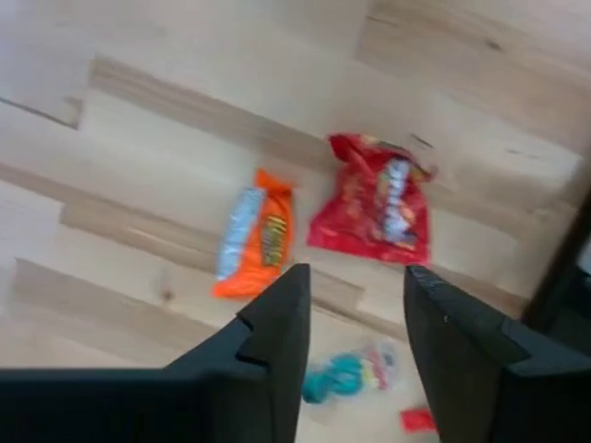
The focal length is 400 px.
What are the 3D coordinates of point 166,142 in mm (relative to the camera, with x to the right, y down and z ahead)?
(-71, -44, 228)

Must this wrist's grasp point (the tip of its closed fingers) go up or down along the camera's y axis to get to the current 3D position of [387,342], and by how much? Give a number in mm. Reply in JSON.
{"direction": "down", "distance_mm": 57}

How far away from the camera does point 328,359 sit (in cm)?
25.2

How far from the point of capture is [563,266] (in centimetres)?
21.4

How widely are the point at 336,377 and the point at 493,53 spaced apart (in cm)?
20.6

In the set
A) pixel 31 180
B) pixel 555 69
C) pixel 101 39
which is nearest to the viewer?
pixel 555 69

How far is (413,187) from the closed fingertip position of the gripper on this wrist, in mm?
112

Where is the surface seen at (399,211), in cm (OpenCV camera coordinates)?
(5.4, -0.5, 20.5)

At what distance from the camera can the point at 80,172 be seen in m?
0.24

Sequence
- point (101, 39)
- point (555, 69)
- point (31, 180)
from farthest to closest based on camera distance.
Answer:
point (31, 180)
point (101, 39)
point (555, 69)

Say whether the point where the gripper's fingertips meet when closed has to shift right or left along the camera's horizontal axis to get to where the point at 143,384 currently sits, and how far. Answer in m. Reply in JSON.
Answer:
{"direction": "left", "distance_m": 0.033}

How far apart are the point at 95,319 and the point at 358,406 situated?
0.581ft

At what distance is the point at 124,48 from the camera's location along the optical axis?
218 mm

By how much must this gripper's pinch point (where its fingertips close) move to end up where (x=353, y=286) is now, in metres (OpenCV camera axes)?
(0.015, 0.020, 0.130)

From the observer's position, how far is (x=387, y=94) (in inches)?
8.21

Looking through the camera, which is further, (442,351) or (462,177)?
(462,177)

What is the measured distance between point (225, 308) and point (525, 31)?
0.23m

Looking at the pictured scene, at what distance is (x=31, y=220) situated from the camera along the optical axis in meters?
0.25

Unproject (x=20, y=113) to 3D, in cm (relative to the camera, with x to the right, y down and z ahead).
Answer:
(-15.1, -5.9, 23.3)

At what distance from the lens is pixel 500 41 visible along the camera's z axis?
195 millimetres

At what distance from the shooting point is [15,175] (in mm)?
243

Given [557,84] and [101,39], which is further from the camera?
[101,39]

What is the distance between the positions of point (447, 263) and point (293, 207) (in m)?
0.10

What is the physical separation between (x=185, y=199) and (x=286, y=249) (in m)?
0.07

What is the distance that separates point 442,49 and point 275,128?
9.7cm

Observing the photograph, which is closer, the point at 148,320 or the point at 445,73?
the point at 445,73

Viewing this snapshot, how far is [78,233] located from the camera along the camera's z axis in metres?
0.25
